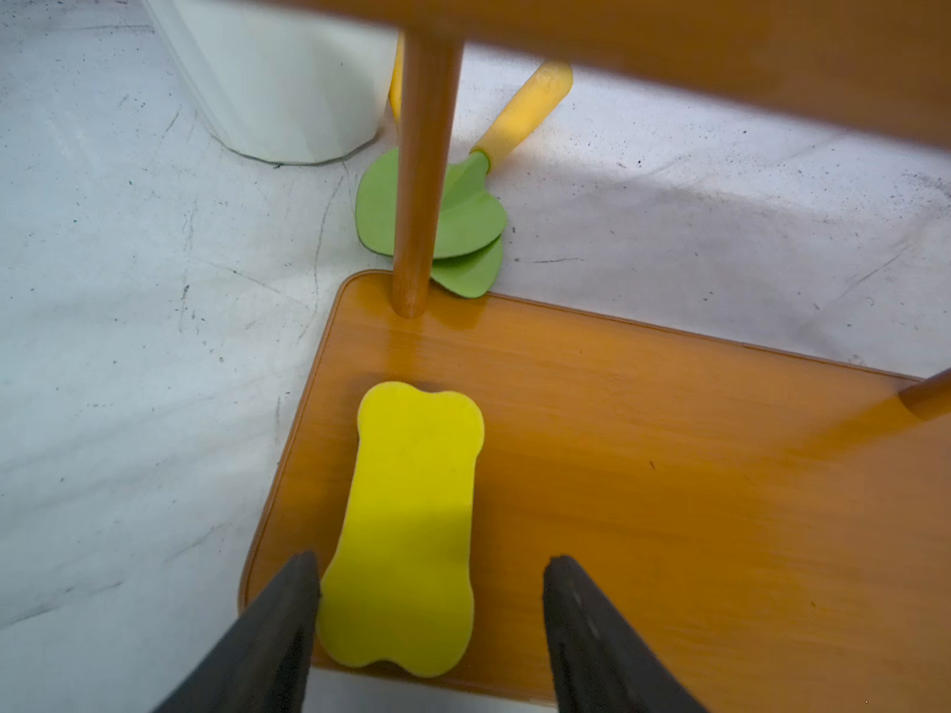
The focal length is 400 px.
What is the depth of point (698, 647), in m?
0.121
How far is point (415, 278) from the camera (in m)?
0.159
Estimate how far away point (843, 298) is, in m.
0.231
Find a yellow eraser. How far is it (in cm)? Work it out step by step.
Pixel: (396, 605)
Opposite edges: (344, 520), (469, 537)
Size in pixels = sqrt((469 - 344)^2 + (537 - 520)^2) = 126 px
True size: about 3.4 cm
Distance = focal length * true size / size in pixels = 400 * 3.4 / 126 = 10.8 cm
